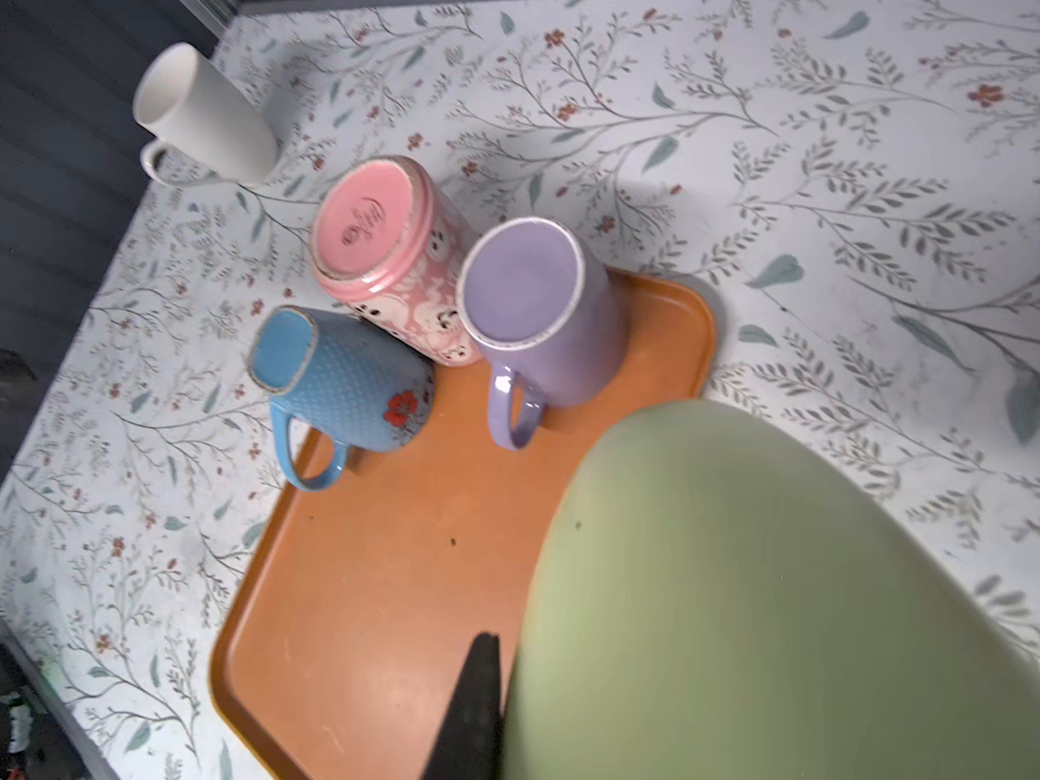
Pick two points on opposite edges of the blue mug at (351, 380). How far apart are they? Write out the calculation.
Physical span ≈ 10.3 cm
Opposite edges: (270, 408), (423, 357)
Span in pixels = sqrt((423 - 270)^2 + (408 - 357)^2) = 161 px
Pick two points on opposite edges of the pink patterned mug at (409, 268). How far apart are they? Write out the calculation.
Physical span ≈ 7.6 cm
Opposite edges: (374, 322), (451, 204)
Span in pixels = sqrt((451 - 374)^2 + (322 - 204)^2) = 141 px
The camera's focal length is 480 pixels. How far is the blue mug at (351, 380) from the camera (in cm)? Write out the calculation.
Depth = focal length * physical span / span in pixels = 480 * 10.3 / 161 = 30.7 cm
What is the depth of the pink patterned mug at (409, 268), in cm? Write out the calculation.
Depth = focal length * physical span / span in pixels = 480 * 7.6 / 141 = 25.9 cm
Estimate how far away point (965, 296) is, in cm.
25.5
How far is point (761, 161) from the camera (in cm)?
31.5
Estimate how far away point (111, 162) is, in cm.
63.2
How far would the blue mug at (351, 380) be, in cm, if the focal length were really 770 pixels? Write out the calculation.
Depth = focal length * physical span / span in pixels = 770 * 10.3 / 161 = 49.3 cm
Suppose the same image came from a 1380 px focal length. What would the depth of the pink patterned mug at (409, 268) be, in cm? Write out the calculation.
Depth = focal length * physical span / span in pixels = 1380 * 7.6 / 141 = 74.4 cm
